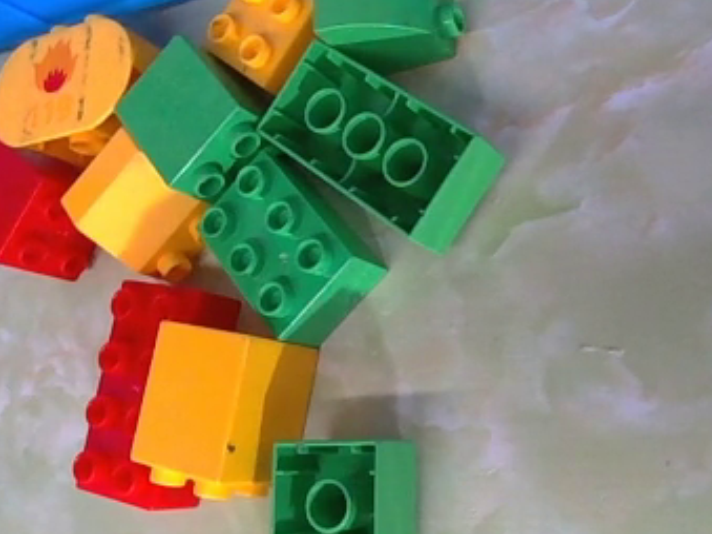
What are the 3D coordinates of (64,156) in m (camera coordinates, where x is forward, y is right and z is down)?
(0.289, -0.097, -0.037)

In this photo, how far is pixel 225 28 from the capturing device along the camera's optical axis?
260 mm

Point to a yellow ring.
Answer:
[59,89]

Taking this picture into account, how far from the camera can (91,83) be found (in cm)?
26.9

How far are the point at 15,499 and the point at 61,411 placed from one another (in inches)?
1.35

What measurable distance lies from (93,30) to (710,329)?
0.21 m

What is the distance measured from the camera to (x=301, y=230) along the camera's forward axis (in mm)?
228

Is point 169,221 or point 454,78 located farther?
point 169,221

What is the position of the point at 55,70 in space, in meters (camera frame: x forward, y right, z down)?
(0.279, -0.096, -0.064)

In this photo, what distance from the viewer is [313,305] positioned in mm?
223

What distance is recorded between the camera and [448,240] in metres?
0.22

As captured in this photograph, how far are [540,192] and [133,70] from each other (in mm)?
133

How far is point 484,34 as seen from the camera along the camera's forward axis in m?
0.23

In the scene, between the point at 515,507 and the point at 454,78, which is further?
the point at 454,78

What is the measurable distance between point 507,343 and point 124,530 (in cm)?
13.8

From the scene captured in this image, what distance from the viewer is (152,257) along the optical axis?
26.2cm

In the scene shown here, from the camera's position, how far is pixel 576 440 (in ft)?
0.64

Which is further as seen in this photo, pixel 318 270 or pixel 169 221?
pixel 169 221
